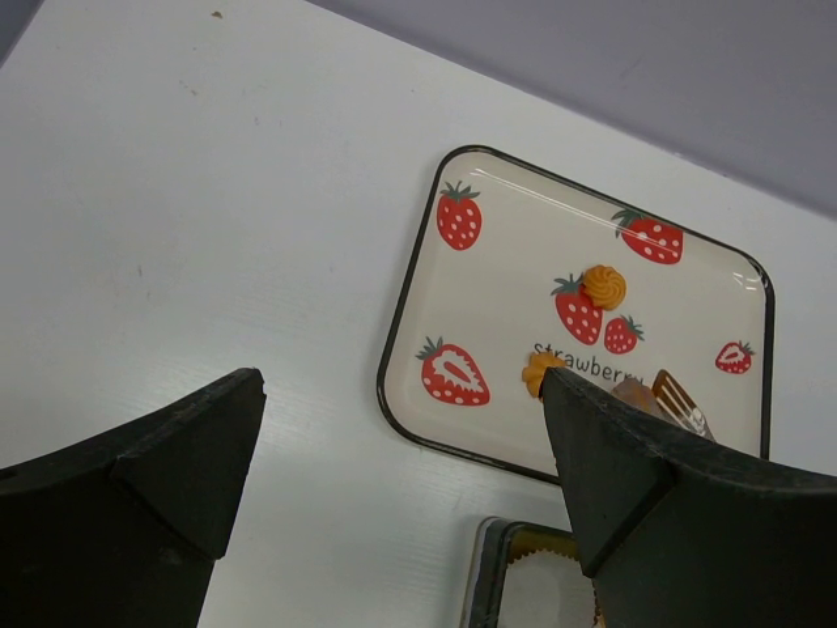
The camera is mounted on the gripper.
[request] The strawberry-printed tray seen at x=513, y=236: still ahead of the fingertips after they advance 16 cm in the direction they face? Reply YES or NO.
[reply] YES
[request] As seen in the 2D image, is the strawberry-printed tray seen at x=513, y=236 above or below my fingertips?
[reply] above
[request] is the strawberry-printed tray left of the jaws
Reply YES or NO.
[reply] NO
